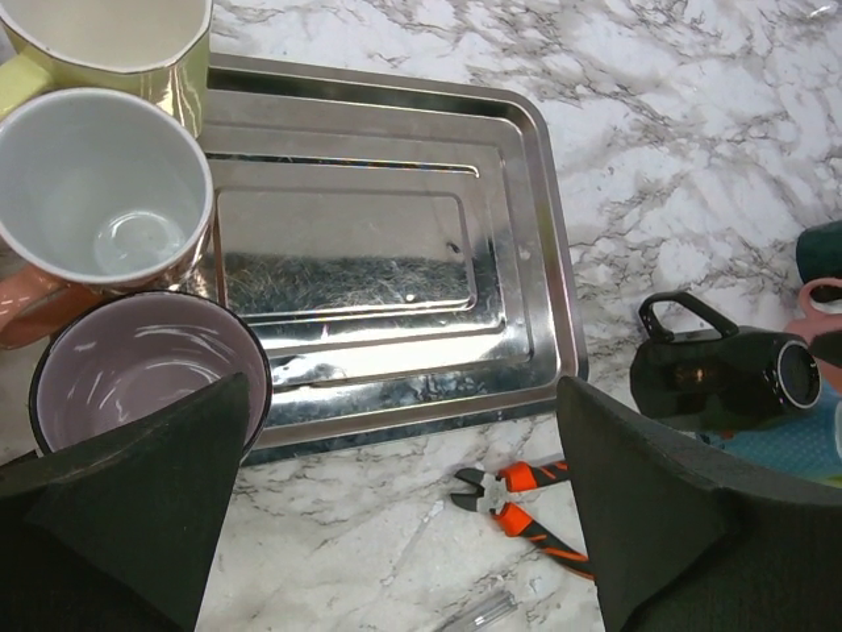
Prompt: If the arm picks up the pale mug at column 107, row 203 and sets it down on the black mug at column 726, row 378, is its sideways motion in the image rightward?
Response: yes

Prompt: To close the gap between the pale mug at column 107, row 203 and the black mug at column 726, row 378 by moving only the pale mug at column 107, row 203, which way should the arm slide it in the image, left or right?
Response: right

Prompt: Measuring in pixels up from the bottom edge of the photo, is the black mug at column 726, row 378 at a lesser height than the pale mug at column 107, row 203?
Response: yes

